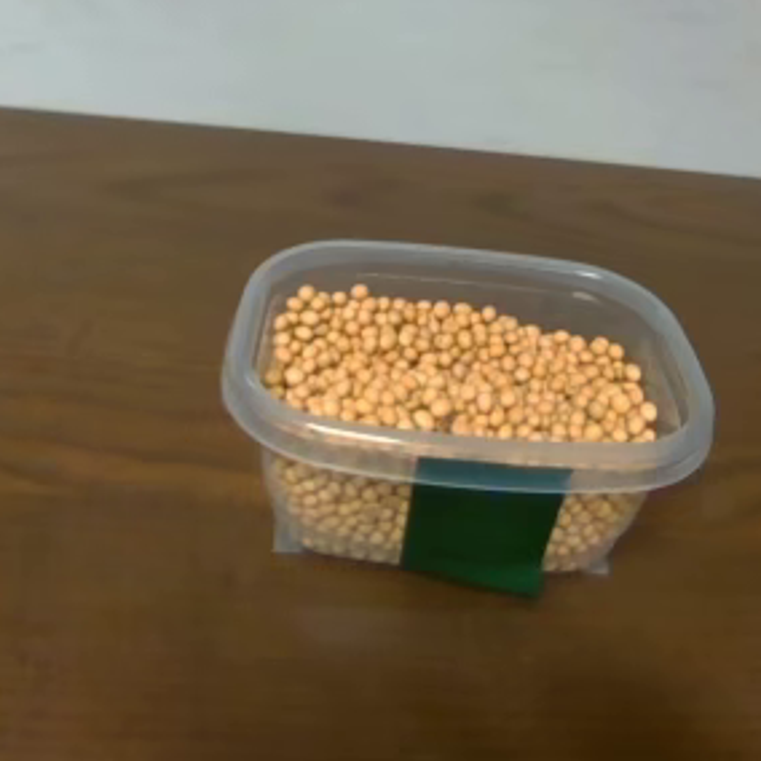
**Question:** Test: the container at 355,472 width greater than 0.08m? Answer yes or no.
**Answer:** yes

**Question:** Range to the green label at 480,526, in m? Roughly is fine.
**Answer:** 0.27m

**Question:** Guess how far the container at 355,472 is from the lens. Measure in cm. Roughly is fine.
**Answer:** 26cm

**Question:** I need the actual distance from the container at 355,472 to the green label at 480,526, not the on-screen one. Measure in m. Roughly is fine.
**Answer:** 0.05m

